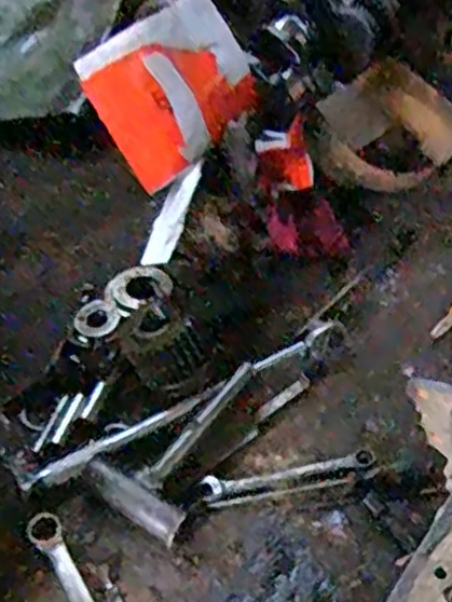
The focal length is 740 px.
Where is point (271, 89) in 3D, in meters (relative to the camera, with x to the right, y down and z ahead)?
(0.062, -0.278, 1.022)

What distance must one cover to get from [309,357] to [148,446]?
0.817 ft

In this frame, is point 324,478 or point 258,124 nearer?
point 324,478

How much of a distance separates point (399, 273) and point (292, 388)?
299mm

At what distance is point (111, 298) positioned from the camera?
1.110 m

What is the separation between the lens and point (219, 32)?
3.164 ft

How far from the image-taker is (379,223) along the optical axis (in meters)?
1.218

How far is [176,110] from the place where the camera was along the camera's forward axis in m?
0.961

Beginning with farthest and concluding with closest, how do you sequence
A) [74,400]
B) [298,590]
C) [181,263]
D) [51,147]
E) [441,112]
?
1. [51,147]
2. [441,112]
3. [181,263]
4. [74,400]
5. [298,590]

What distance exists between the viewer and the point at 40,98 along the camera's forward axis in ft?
4.865

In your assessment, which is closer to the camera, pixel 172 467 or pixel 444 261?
pixel 172 467

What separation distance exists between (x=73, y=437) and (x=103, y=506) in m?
0.113

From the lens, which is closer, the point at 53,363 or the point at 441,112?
the point at 53,363

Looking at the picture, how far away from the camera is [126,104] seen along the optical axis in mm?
936

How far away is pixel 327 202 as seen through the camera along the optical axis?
1230 mm

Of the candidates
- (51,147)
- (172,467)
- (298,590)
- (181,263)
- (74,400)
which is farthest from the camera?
(51,147)

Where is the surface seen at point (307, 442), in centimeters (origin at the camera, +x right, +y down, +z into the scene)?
(10.8, 18.8, 96.2)

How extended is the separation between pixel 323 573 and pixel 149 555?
20.1 centimetres

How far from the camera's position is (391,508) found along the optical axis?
845 millimetres

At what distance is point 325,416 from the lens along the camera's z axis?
3.232 feet

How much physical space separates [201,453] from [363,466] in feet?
0.659

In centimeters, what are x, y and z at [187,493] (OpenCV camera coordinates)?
(-4.8, 23.4, 88.3)

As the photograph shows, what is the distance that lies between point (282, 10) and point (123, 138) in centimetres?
35.6
